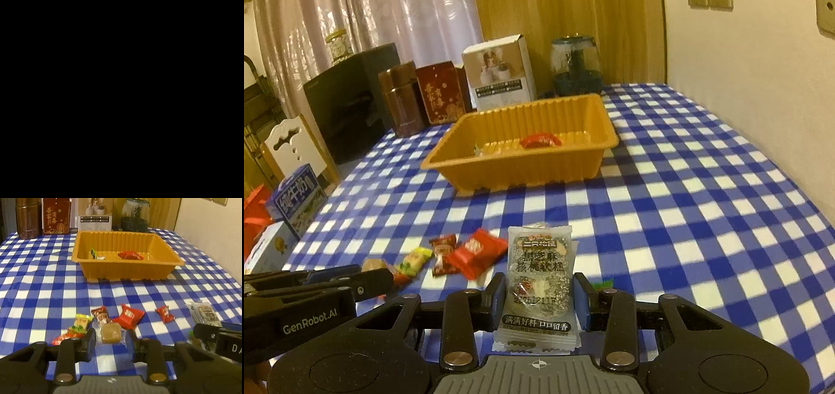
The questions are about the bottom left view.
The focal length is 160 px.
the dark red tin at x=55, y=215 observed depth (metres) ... 0.529
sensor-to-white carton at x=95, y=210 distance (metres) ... 0.527
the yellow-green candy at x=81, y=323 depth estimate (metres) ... 0.262
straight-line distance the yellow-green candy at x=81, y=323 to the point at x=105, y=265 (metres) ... 0.148
